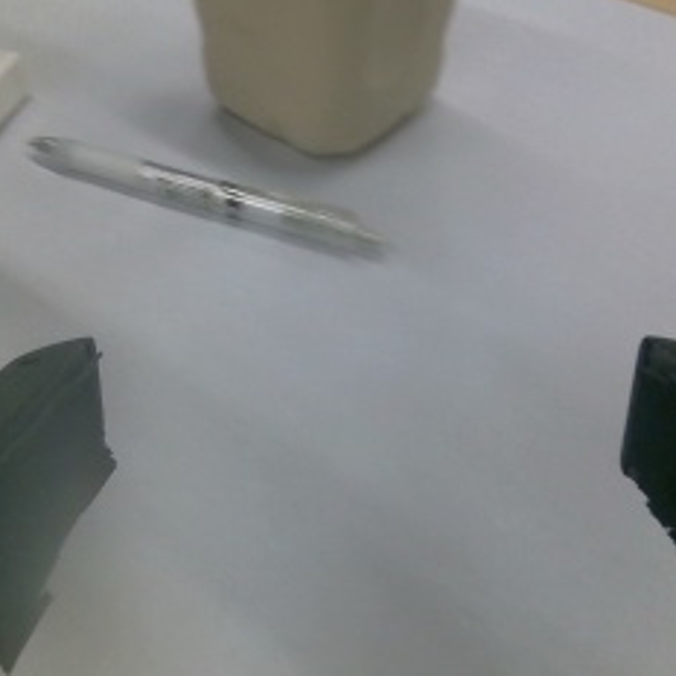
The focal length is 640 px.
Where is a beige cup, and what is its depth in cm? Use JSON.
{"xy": [324, 42], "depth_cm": 20.6}
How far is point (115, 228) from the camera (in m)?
0.23
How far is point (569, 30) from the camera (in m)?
0.32
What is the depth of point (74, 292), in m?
0.21
